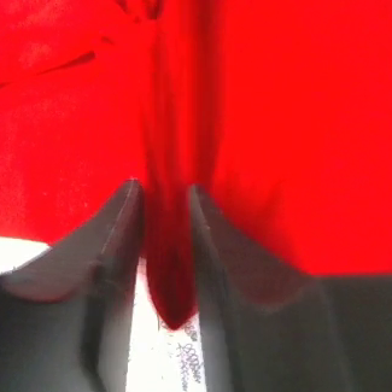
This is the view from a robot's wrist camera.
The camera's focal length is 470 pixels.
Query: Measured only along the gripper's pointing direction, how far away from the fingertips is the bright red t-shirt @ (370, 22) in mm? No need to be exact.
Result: 39
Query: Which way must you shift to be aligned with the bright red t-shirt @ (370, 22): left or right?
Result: right
